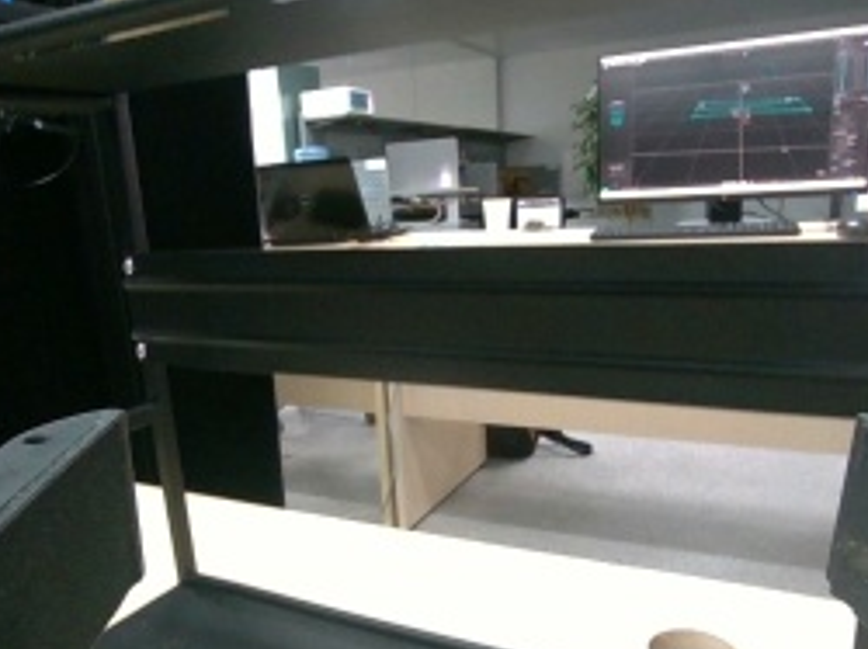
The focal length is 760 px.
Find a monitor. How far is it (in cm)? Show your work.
Pixel: (741, 116)
Endpoints: (733, 44), (752, 196)
Apparent span = √((752 − 733)² + (196 − 44)²) = 153 px
Physical span ≈ 36.9 cm
Depth = focal length × physical span / apparent span = 760 × 36.9 / 153 = 183.3 cm
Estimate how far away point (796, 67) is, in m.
1.789
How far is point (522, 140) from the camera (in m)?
5.317
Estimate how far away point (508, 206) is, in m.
2.205
